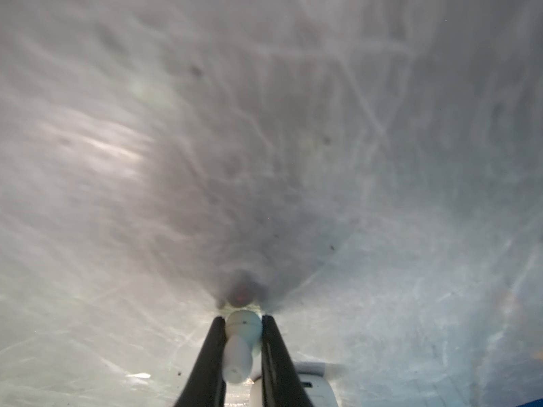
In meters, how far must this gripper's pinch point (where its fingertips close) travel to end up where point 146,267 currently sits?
0.05

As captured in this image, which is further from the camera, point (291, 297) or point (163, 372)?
point (163, 372)

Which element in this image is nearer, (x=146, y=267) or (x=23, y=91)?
(x=23, y=91)

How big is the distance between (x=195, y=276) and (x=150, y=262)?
16 millimetres

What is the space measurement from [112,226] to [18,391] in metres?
0.15

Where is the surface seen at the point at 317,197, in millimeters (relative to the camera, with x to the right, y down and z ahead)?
(12, -2, 66)

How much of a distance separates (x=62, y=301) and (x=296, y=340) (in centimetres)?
10.7

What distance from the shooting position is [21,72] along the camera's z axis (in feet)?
0.12

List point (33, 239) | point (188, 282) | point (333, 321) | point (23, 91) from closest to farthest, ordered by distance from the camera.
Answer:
1. point (23, 91)
2. point (33, 239)
3. point (188, 282)
4. point (333, 321)

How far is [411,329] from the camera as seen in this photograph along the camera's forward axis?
13.7 centimetres

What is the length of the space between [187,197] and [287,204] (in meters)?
0.03

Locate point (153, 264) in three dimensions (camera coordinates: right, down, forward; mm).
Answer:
(-39, 19, 72)

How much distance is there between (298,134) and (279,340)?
0.210 ft

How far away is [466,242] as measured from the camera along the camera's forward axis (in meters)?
0.09

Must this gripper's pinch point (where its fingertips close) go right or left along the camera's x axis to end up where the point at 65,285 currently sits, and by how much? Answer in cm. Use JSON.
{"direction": "left", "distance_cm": 5.8}

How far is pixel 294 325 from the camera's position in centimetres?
11.4

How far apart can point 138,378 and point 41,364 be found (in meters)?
0.05

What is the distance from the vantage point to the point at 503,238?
0.09m

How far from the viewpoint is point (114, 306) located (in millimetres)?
82

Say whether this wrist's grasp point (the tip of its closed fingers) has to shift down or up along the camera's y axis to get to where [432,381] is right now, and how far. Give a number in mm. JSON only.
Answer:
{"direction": "down", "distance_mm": 89}

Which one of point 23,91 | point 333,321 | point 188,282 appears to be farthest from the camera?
point 333,321

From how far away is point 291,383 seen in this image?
0.06 m

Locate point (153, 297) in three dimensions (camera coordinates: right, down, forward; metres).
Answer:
(-0.045, 0.033, 0.083)

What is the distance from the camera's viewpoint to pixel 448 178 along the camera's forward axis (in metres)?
0.07

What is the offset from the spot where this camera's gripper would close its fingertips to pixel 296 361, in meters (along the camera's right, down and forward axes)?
(0.027, 0.042, 0.049)

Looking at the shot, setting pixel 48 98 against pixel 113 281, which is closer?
pixel 48 98

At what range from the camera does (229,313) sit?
9.8cm
